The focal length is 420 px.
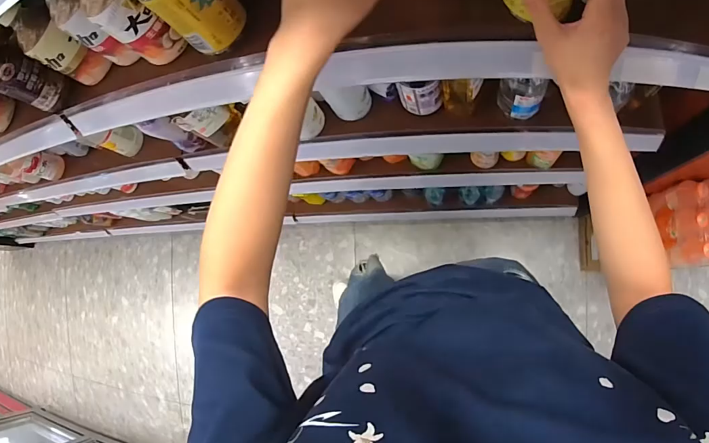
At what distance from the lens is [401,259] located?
4.845 ft

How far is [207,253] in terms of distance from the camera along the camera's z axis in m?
0.32

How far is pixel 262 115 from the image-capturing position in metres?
0.29

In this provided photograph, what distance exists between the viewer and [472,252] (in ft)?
4.79

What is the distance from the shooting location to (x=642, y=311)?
0.31m

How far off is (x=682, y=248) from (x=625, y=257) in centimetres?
57.9

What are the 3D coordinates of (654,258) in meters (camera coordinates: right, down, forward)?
(0.279, 0.032, 0.313)

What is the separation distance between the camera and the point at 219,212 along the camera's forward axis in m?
0.31

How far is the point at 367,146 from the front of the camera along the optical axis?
926 mm

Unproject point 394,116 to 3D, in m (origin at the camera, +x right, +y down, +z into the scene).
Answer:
(0.066, -0.178, 0.685)

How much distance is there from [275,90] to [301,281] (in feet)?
4.42

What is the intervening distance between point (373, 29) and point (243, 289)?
0.27 metres

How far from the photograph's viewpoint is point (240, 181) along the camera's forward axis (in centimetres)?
30.3

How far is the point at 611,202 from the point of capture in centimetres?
32.5

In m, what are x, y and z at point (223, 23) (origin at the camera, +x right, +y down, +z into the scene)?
(-0.130, -0.195, 0.360)
